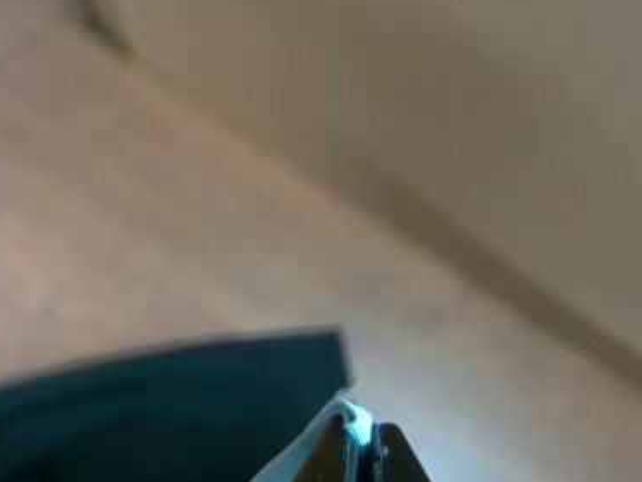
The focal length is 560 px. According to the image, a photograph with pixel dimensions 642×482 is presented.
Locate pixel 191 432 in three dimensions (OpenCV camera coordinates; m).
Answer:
(-0.101, 0.152, 0.450)

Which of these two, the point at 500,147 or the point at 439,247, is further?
the point at 439,247

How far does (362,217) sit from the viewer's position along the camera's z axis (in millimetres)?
591

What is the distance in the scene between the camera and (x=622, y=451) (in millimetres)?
544

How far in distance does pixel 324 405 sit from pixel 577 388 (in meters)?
0.276

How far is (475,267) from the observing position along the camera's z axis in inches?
22.01

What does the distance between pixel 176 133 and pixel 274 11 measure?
0.202m

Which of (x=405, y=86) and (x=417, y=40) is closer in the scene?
(x=417, y=40)

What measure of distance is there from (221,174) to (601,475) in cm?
48.6

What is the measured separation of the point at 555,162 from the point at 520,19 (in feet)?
0.375

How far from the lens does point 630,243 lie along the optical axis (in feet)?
1.338

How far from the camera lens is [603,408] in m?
0.559

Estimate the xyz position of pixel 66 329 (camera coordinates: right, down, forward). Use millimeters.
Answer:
(-211, 74, 483)

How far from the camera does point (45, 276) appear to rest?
1.632ft

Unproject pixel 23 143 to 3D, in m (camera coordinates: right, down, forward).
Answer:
(-0.275, -0.090, 0.544)

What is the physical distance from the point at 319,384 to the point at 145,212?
229mm

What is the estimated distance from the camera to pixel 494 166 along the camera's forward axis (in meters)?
0.426

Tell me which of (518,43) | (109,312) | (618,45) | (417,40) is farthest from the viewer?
(109,312)

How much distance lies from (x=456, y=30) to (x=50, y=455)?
411mm

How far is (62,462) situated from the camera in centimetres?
41.9

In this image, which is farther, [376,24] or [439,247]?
[439,247]

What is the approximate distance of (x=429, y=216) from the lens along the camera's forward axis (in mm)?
531

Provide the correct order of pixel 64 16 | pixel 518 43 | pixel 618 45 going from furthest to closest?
1. pixel 64 16
2. pixel 518 43
3. pixel 618 45
